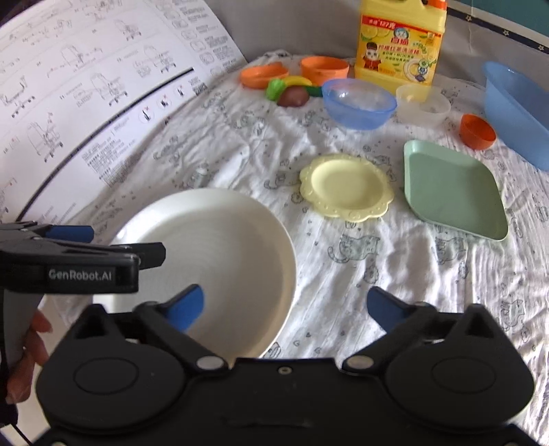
How far is the yellow plate located at [347, 187] from the cloth-covered table located at [395, 274]?
1) 105 mm
2) 34 mm
3) 60 mm
4) 20 mm
-> 1)
Point [156, 63] is how far from point [312, 124]?
1) 140 mm
2) 364 mm
3) 226 mm
4) 87 mm
-> 2)
What's the distance to the cloth-covered table located at [395, 274] from the camera position?
1) 407 mm
2) 1610 mm
3) 809 mm
4) 204 mm
-> 4)
Need depth of the yellow plate located at [347, 187] from the camera.
1) 262 mm
2) 415 mm
-> 1)
What distance is point [387, 234] from the camera at?
1) 373 mm
2) 228 mm
-> 2)
What distance separates point [469, 54] from point [455, 297]?
1) 216 mm
2) 345 mm
3) 886 mm
4) 553 mm
-> 4)
camera to point [312, 124] distance pls
1) 217 mm
2) 337 mm
-> 2)
